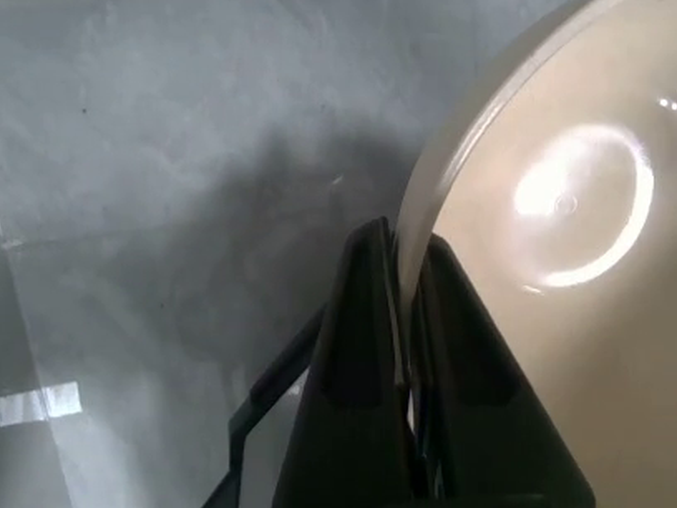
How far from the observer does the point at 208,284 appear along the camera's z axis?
0.660 meters

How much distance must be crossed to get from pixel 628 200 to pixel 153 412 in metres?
0.671

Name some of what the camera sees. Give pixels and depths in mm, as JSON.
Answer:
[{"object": "bowl", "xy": [624, 229], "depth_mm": 179}]

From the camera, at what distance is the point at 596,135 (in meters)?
0.164

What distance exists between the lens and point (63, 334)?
0.655 meters

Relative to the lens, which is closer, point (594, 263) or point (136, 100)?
point (594, 263)

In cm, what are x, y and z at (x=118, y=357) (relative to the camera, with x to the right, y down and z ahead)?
(-27.3, 12.9, 67.5)

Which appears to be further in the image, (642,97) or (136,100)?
(136,100)

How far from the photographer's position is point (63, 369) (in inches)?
26.34

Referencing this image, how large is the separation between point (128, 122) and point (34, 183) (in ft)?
0.405

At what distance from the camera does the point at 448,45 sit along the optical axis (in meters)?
0.612

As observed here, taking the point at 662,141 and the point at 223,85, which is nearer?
the point at 662,141

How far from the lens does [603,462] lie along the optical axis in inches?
6.36

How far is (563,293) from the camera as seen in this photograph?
182 millimetres

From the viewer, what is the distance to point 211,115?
1.959 ft

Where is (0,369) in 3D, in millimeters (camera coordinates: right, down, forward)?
(-367, 126, 592)

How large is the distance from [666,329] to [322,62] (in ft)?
1.633
